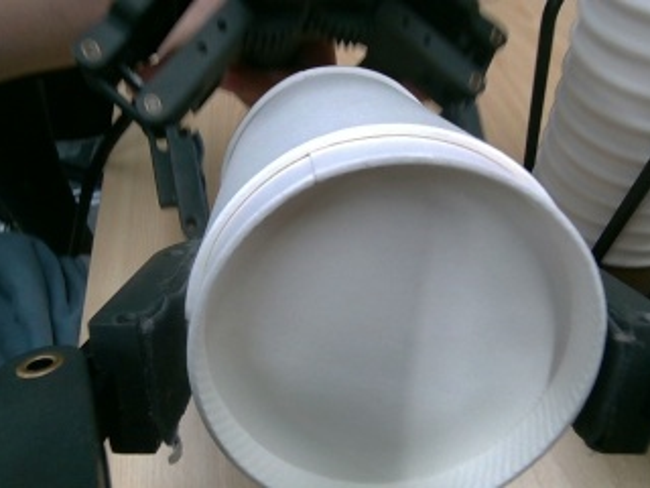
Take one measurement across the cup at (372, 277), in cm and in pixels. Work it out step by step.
Physical span ≈ 6.1 cm
Edge pixels: (189, 277), (600, 277)
Apparent span = 600 - 189 = 411 px
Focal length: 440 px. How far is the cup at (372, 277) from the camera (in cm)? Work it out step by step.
Depth = focal length · physical span / apparent span = 440 · 6.1 / 411 = 6.5 cm
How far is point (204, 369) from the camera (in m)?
0.068
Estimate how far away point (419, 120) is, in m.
0.064
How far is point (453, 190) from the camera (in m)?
0.061
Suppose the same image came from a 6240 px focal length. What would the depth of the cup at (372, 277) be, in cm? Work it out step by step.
Depth = focal length · physical span / apparent span = 6240 · 6.1 / 411 = 92.6 cm
